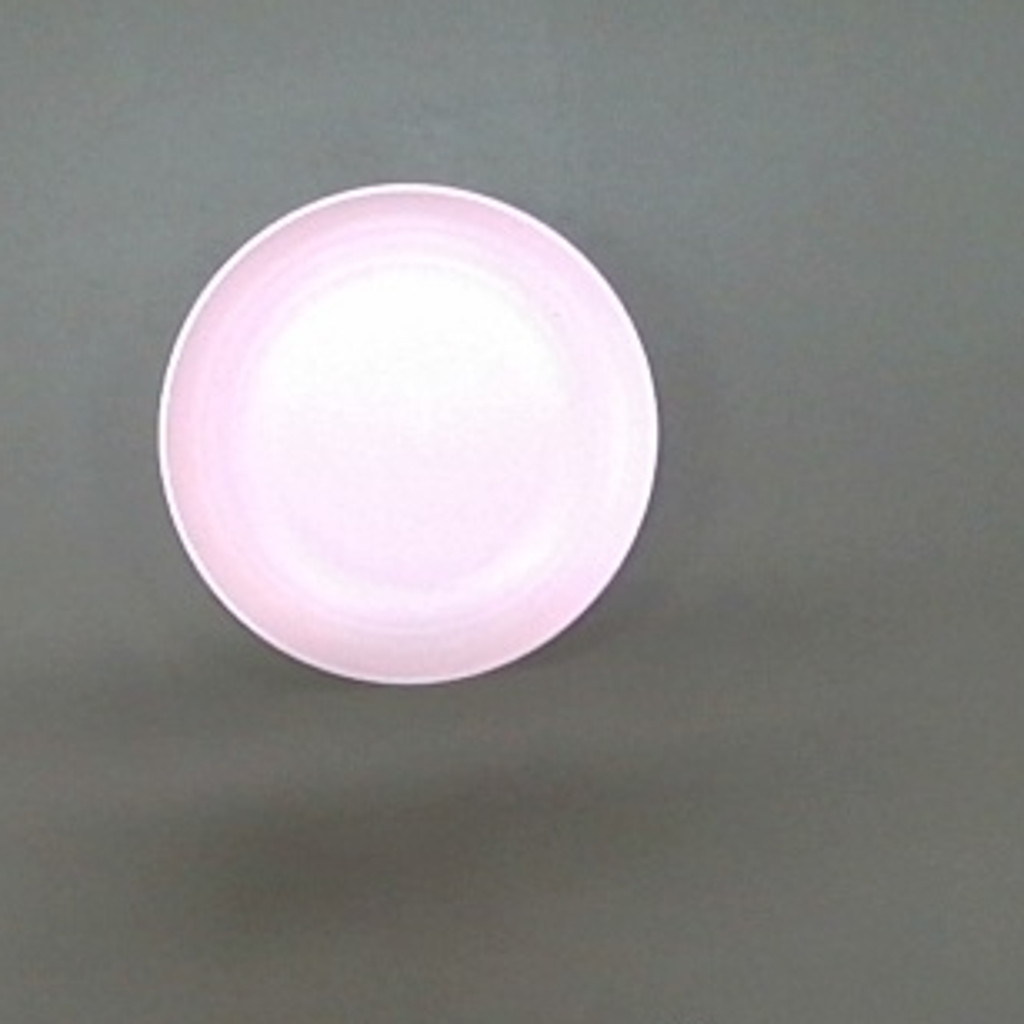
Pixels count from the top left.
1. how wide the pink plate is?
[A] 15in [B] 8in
B
